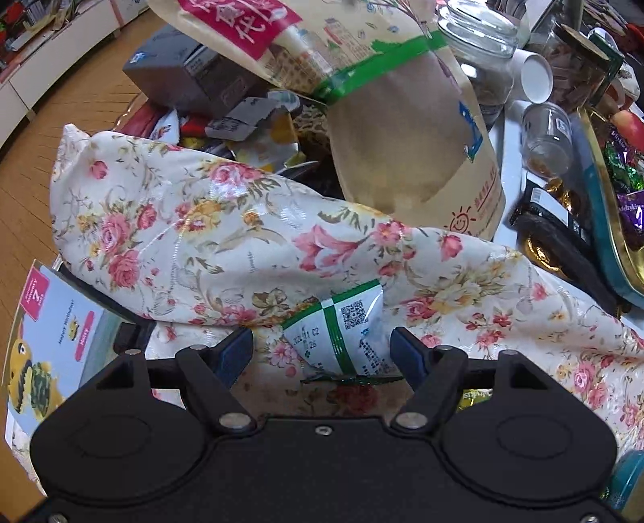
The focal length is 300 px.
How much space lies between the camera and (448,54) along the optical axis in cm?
16.8

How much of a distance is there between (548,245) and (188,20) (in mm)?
262

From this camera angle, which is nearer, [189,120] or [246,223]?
[246,223]

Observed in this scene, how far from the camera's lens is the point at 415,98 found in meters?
0.13

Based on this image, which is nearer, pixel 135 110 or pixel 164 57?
pixel 164 57

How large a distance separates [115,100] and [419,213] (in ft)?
3.73

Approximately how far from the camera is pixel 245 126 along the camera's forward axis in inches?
7.40

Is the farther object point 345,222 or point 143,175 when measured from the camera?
point 143,175

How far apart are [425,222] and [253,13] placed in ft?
0.43

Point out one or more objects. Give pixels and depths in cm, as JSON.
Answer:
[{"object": "green-and-white wrapper", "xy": [345, 330], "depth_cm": 14.6}]

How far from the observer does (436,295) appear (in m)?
0.16

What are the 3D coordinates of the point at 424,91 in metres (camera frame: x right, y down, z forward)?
(0.053, -0.090, 0.134)

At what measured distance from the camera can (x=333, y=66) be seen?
109 mm

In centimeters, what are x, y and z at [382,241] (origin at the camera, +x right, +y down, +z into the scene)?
(2.5, -0.9, 13.0)

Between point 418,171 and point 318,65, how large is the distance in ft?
0.23

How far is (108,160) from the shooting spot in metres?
0.14

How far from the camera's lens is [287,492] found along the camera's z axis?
41mm

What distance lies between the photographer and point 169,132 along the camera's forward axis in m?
0.19
